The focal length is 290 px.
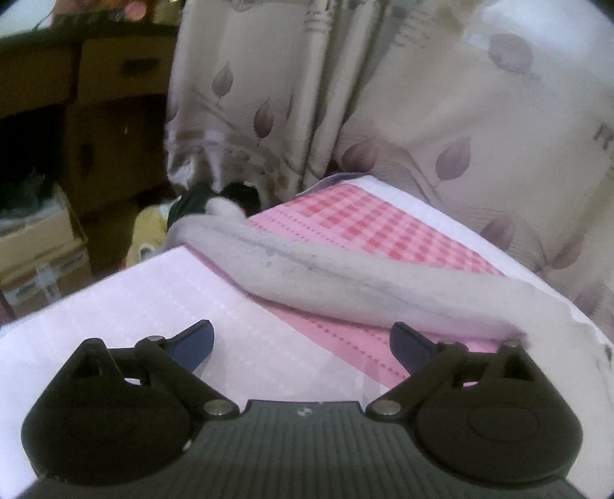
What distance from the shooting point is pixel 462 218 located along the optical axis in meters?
0.444

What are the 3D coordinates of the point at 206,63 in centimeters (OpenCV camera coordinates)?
(-23.9, -46.2, 55.0)

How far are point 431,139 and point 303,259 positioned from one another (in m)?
0.372

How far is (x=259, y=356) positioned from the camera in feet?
0.497

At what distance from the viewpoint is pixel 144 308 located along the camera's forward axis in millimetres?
148

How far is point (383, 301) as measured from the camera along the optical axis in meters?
0.184

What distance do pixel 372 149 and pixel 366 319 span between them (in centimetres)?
36.2

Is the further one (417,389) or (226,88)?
(226,88)

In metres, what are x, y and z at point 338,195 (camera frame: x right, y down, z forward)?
(0.045, -0.076, 0.371)

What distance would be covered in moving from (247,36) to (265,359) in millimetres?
672

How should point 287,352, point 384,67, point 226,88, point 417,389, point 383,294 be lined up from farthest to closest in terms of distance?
point 226,88 > point 384,67 > point 383,294 > point 287,352 > point 417,389

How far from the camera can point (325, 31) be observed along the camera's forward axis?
35.5 cm

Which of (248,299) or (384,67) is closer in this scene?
(248,299)

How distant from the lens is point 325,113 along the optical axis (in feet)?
1.407

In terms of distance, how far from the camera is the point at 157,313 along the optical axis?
14.9 centimetres

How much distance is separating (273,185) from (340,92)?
304mm

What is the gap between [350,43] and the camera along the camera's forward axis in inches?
13.66

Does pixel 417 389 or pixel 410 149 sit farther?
pixel 410 149

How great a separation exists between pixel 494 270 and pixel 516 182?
16.4 cm

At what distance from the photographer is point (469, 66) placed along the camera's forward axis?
1.037 ft

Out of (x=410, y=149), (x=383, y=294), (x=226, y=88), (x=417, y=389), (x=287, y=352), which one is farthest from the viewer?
(x=226, y=88)

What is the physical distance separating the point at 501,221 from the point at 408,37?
336 millimetres

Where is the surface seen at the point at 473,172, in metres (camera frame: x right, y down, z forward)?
(0.284, -0.134, 0.400)
